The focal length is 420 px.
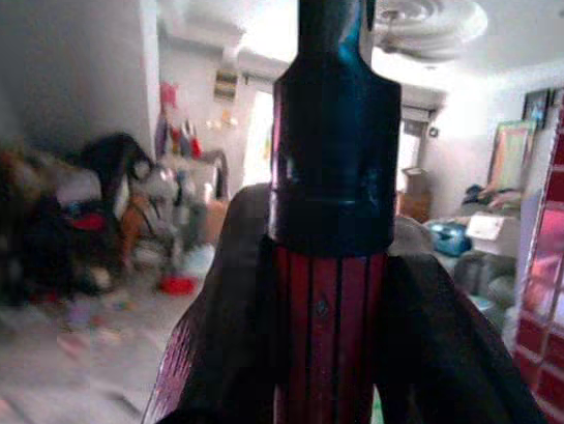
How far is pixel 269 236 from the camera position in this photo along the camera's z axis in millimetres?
73

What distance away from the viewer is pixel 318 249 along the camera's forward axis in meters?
0.067

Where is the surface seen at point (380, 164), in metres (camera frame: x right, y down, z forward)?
(0.015, -0.007, 0.065)

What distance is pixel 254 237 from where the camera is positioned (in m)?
0.074

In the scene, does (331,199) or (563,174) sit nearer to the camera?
(331,199)

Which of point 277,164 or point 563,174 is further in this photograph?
point 563,174

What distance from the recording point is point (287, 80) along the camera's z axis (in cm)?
6.6

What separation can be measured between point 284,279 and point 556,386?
56.4 centimetres

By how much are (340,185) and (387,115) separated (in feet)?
0.043

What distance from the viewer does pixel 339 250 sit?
0.066 m

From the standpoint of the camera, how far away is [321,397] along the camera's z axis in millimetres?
75

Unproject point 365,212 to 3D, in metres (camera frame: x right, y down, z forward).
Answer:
(0.013, 0.000, 0.066)

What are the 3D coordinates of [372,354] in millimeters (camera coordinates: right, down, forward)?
(16, 25, 75)

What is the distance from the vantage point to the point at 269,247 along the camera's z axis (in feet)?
0.238

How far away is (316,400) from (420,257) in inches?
1.25

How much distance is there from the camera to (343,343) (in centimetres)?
7.1

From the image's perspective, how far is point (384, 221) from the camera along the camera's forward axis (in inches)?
2.67

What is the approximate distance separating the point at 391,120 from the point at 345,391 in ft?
0.155

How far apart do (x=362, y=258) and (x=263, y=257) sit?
0.016 meters

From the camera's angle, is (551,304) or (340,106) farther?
(551,304)
